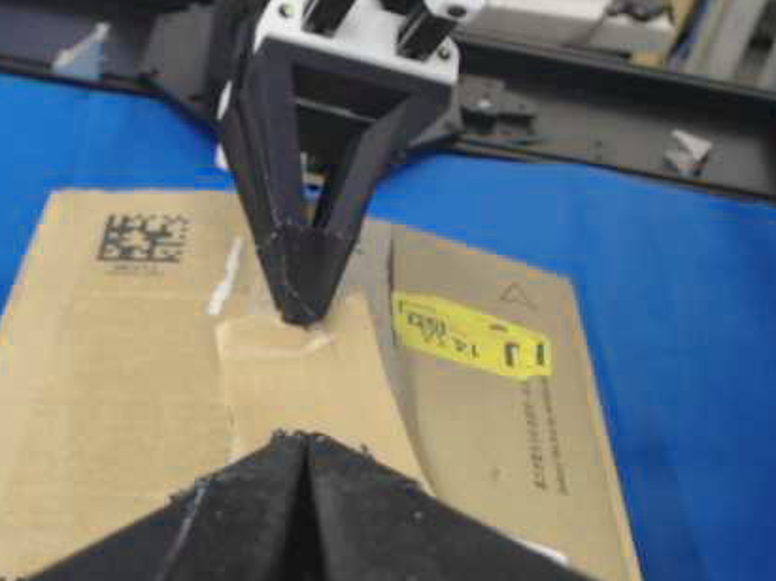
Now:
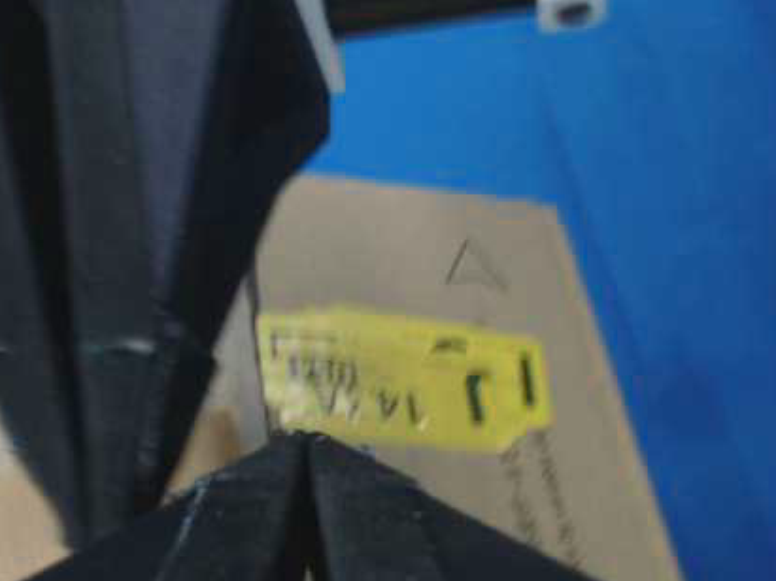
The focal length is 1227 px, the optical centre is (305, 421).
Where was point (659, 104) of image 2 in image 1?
[661, 285]
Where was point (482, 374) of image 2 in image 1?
[515, 344]
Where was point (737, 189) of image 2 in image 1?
[707, 344]
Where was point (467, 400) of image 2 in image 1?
[505, 354]
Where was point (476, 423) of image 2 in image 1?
[509, 365]
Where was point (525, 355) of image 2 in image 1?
[541, 343]
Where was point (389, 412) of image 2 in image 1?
[461, 349]
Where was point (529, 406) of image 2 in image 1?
[540, 365]
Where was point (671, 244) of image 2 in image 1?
[654, 368]
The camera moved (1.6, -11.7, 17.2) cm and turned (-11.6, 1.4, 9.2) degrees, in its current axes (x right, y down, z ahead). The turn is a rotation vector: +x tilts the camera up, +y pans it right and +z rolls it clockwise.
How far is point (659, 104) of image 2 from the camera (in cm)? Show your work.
In image 1: (661, 285)
Lens distortion: small
Corrected for the turn = (661, 285) rotated by (11.6, -1.4, -9.2) degrees = (598, -29)
Shift in y = -29 - 104 = -133 px
Pixels from centre = -29 - 421 = -450 px
Depth = (focal length * move down - pixels from centre * move ahead) / shift = (1227 * (-11.7) - (-450) * 17.2) / (-133) = (-14355.9 - (-7740)) / (-133) = -6615.9 / (-133) = 49.7 cm
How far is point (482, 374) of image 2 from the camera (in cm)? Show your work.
In image 1: (515, 344)
Lens distortion: small
Corrected for the turn = (515, 344) rotated by (11.6, -1.4, -9.2) degrees = (456, 58)
Shift in y = 58 - 374 = -316 px
Pixels from centre = 58 - 421 = -363 px
Depth = (focal length * move down - pixels from centre * move ahead) / shift = (1227 * (-11.7) - (-363) * 17.2) / (-316) = (-14355.9 - (-6243.6)) / (-316) = -8112.3 / (-316) = 25.7 cm
